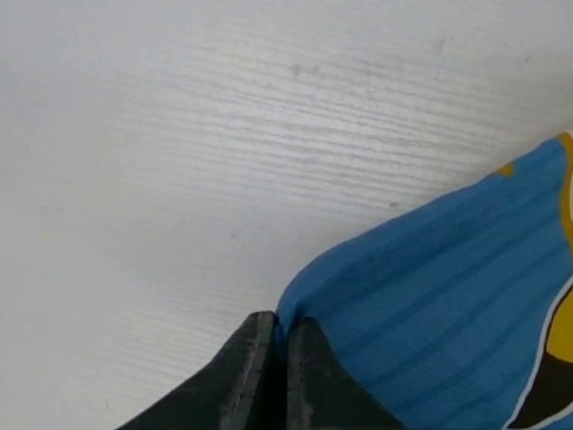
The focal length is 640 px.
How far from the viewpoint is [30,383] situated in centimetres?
30.3

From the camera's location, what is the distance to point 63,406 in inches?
11.84

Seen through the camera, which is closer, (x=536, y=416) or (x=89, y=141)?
(x=536, y=416)

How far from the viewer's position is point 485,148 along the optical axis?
281 millimetres

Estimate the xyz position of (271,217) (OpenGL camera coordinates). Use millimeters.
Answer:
(-6, -1, -291)

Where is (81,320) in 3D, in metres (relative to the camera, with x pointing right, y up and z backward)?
(-0.096, -0.050, -0.300)

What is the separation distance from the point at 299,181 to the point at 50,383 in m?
0.15

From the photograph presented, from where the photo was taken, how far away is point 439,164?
283 millimetres

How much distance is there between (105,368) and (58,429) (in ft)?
0.13

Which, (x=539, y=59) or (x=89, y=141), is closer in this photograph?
(x=539, y=59)

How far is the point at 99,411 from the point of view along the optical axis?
0.30 m

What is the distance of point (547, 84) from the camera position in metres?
0.28

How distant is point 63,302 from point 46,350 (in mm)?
24

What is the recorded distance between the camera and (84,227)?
0.984 feet

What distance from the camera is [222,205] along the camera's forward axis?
0.962ft

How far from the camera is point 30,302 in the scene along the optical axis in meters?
0.30

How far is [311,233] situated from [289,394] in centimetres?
19.4

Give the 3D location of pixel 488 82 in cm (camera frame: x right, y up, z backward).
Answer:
(8.8, 5.8, -28.1)

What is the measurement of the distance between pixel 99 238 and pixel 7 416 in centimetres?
9.7

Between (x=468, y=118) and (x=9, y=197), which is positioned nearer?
(x=468, y=118)

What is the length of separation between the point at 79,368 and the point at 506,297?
0.649 ft
